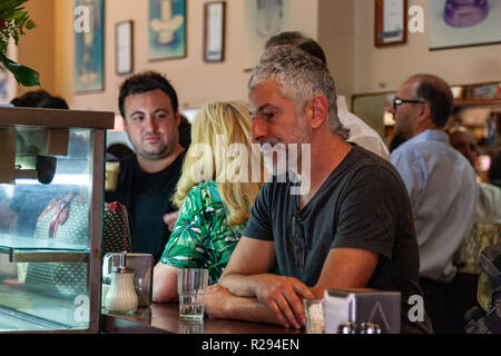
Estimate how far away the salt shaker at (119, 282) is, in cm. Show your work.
Endpoints: (122, 252), (120, 313)
Actual size ~ 16.3 cm
Size in the image = sqrt((122 - 120)**2 + (313 - 252)**2) = 61 px
Focal length ~ 780 px
Distance from the camera = focal length * actual size / size in the image = 780 * 16.3 / 61 = 208.4 cm
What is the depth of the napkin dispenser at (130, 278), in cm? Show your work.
Endpoints: (124, 252), (124, 313)
Actual size ~ 16.9 cm
Size in the image = 313 - 252 = 61 px
Distance from the camera = focal length * actual size / size in the image = 780 * 16.9 / 61 = 216.1 cm
